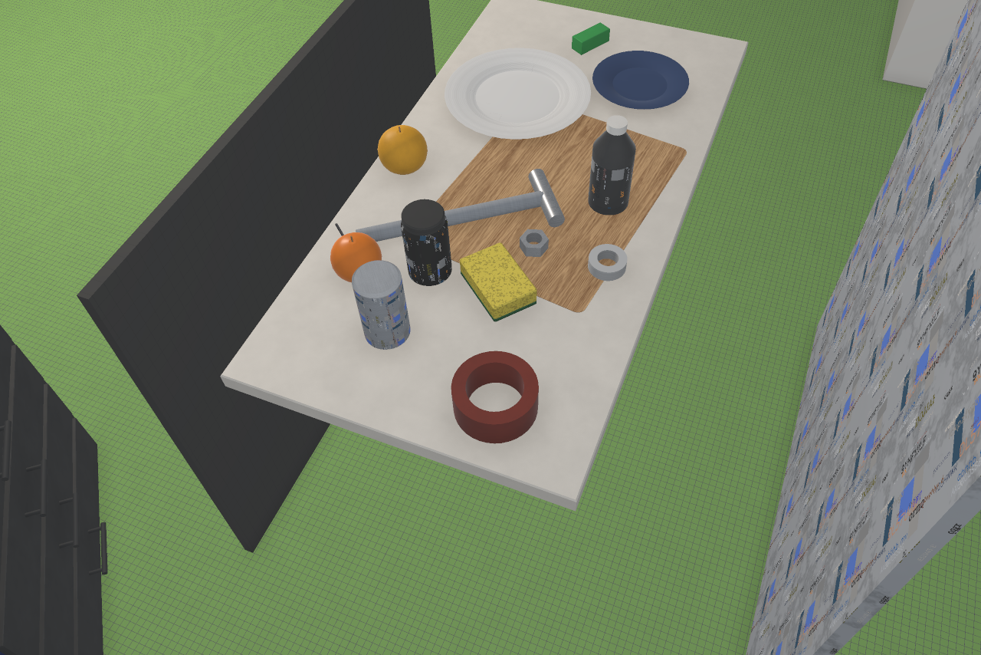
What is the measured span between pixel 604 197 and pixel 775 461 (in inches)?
35.74

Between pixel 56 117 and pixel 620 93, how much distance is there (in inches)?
81.32

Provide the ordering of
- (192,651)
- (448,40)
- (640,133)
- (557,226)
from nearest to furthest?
(557,226), (640,133), (192,651), (448,40)

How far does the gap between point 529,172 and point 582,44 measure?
14.35 inches

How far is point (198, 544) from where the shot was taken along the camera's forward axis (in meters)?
1.807

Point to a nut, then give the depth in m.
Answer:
[536,238], 1.288 m

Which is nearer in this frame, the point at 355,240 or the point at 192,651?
the point at 355,240

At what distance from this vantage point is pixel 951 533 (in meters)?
0.760

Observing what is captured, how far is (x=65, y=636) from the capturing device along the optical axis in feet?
4.945

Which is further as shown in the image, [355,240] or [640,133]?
[640,133]

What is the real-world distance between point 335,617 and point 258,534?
0.250m

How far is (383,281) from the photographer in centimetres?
109.4

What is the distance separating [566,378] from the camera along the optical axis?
3.738 feet

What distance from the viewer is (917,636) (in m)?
1.646

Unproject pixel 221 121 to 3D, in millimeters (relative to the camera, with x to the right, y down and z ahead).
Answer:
(-867, -662, 2684)

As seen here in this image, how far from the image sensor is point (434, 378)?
114.6 centimetres

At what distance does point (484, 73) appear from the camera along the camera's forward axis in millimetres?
1547

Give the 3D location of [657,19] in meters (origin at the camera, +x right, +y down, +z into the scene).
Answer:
(0.592, -1.092, 2.959)
